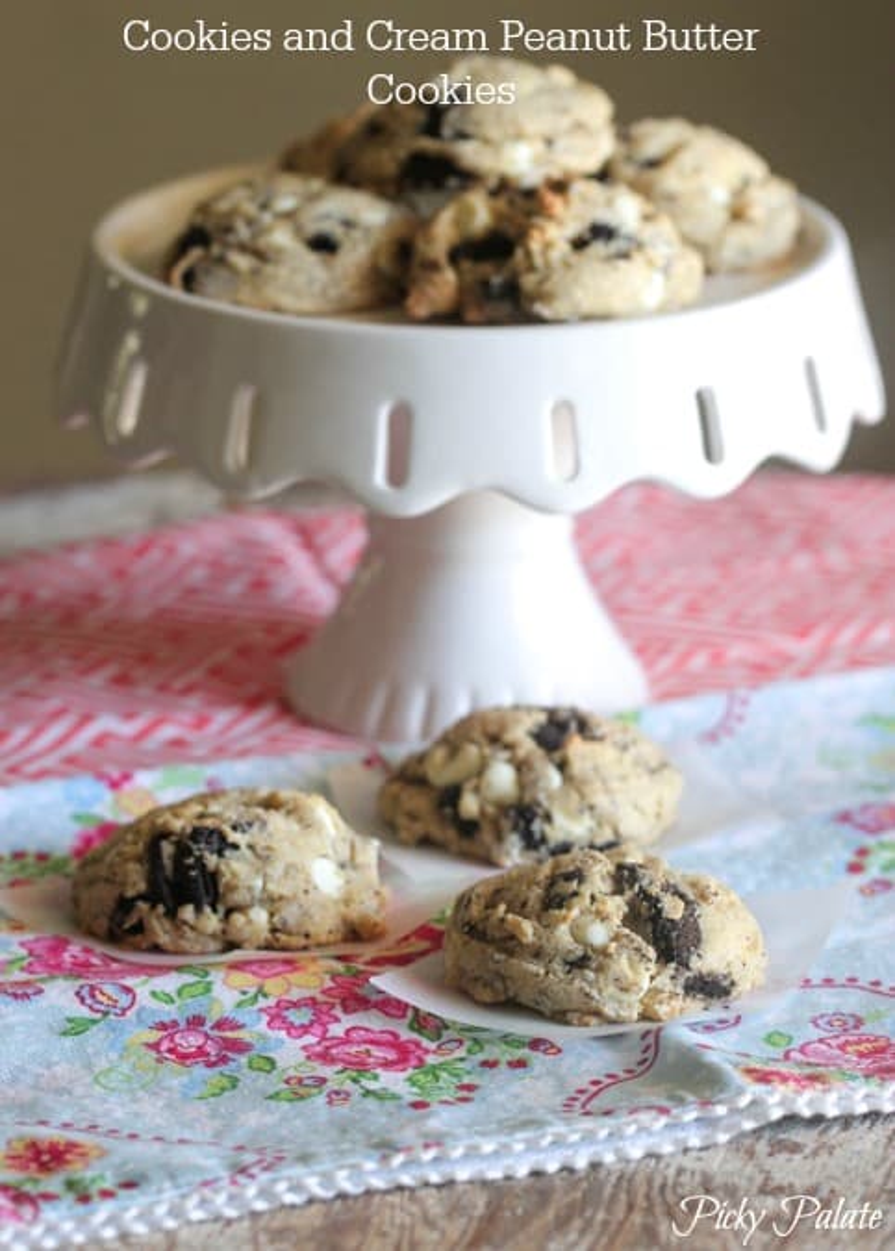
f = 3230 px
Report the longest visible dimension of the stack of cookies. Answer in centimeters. 17.6 centimetres
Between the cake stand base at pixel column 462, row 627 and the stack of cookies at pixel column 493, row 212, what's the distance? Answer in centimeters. 13.2 centimetres
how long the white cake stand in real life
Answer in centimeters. 22.1 centimetres
